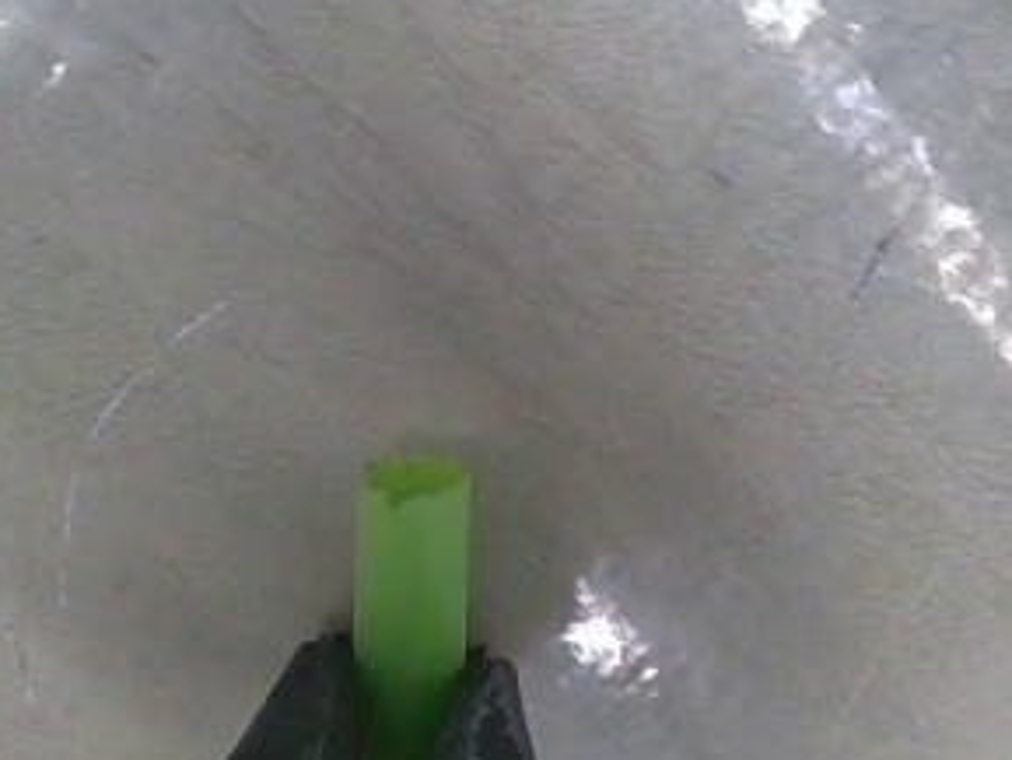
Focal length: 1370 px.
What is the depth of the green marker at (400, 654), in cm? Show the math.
True span ~ 1.1 cm
Endpoints: (355, 654), (463, 654)
Apparent span = 463 - 355 = 108 px
Distance = focal length * true span / apparent span = 1370 * 1.1 / 108 = 14.0 cm
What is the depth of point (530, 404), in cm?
13.9
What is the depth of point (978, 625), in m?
0.15
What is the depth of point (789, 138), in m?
0.13
